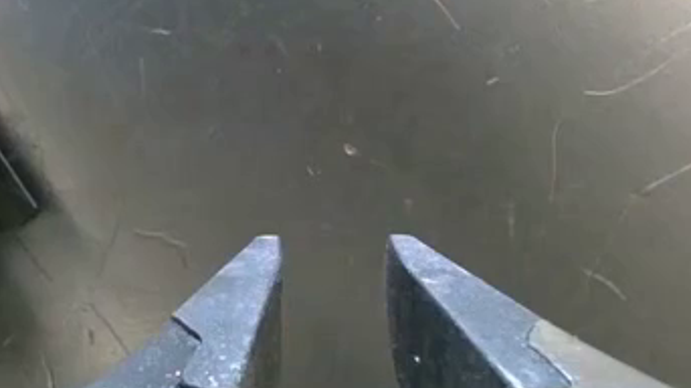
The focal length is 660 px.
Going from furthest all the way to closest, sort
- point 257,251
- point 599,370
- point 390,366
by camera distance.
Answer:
1. point 390,366
2. point 257,251
3. point 599,370

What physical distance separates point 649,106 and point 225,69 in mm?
176

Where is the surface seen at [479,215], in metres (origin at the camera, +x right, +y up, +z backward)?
(0.051, -0.008, -0.262)

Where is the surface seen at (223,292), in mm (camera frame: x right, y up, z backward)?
(-15, -12, -82)

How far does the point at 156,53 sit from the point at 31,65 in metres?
0.058

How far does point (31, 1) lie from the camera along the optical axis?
0.963 feet

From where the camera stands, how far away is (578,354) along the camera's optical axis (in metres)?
0.071

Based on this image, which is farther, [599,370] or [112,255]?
[112,255]

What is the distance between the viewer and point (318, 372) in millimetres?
245

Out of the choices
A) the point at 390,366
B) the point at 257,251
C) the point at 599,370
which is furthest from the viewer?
the point at 390,366

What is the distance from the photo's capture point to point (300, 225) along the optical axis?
26.2cm

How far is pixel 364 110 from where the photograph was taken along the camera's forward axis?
27.5 cm

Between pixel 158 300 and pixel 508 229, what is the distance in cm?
13.8

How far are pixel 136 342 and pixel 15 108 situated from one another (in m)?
0.119

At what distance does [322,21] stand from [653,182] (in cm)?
15.0

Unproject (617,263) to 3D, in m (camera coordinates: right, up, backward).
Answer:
(0.101, -0.026, -0.257)

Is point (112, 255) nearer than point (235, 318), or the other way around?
point (235, 318)

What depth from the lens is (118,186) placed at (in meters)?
0.267

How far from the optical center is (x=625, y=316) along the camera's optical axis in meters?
0.251

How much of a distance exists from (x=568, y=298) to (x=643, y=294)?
2.7cm

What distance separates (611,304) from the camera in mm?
253

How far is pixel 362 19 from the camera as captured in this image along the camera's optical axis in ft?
0.945

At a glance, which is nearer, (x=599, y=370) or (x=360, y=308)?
(x=599, y=370)
